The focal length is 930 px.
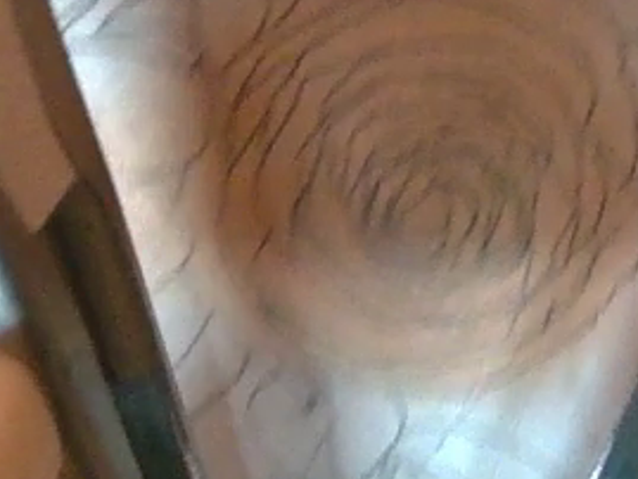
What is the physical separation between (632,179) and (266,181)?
0.097ft

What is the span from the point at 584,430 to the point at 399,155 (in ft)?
0.113

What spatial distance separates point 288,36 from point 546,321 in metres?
0.034

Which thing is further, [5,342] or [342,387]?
[342,387]

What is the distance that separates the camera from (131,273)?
0.073 m

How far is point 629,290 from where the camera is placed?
7.9cm

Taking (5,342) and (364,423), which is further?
(364,423)

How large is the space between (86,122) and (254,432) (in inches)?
1.48

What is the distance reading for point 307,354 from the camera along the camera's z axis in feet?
0.279

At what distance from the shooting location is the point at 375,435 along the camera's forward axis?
0.090 m

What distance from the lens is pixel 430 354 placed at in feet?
0.276

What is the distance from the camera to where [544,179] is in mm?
74

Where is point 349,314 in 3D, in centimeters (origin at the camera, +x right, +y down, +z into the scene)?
(0.3, 0.7, 8.2)

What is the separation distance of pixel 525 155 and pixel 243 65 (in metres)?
0.023

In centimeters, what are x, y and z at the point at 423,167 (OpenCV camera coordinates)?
(0.8, -0.6, 7.4)

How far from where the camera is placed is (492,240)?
0.253 feet

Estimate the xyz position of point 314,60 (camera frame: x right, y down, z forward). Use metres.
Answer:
(0.000, -0.013, 0.070)

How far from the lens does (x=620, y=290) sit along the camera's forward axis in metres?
0.079

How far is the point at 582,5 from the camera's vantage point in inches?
2.62
